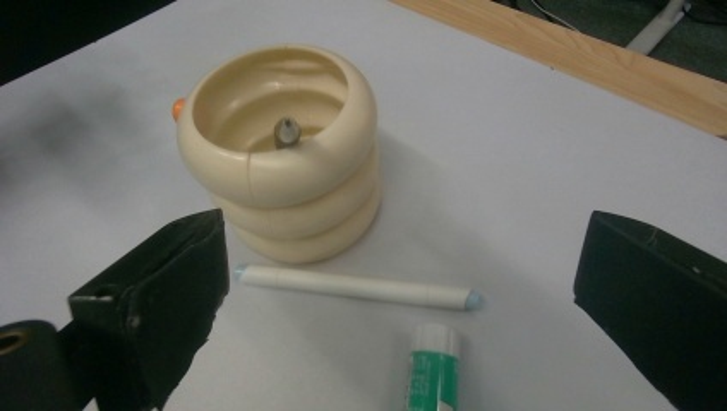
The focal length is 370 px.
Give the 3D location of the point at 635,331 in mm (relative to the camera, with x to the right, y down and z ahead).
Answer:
(54, 25, 73)

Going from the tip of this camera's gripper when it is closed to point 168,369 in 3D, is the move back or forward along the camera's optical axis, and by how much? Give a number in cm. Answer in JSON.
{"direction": "back", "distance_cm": 4.7}

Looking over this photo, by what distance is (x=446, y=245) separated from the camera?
0.788 feet

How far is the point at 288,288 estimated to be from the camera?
0.23 metres

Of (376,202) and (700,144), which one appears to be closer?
(376,202)

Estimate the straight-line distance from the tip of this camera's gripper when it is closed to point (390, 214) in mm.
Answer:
144

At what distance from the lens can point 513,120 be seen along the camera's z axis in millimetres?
295

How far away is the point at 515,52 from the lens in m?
0.34

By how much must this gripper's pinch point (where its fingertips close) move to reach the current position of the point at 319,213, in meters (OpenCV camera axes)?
(-0.031, -0.002, 0.079)

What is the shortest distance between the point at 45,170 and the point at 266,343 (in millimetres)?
249

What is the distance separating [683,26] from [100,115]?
5.899 ft

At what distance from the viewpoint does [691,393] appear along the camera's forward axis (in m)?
0.06

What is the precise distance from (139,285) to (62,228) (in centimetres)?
28.1

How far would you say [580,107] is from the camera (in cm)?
29.8

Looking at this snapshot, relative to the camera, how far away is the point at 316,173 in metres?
0.17

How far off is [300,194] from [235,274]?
0.09 metres

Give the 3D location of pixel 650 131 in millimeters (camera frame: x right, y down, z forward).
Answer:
(217, -56, 280)

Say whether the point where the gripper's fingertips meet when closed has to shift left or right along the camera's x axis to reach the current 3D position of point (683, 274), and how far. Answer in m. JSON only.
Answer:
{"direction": "right", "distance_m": 0.046}

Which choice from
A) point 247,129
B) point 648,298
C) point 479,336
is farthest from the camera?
point 247,129

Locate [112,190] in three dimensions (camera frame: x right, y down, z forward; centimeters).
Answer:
(-19.4, -1.1, 28.7)

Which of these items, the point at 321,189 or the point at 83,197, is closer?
the point at 321,189

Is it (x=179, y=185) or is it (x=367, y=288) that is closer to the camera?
(x=367, y=288)

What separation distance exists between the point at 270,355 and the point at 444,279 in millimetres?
111

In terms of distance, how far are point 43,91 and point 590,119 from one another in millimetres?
499

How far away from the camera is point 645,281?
0.07 metres

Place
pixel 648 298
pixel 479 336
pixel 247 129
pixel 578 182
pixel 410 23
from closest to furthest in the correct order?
1. pixel 648 298
2. pixel 479 336
3. pixel 247 129
4. pixel 578 182
5. pixel 410 23

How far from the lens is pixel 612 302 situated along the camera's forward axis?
3.05 inches
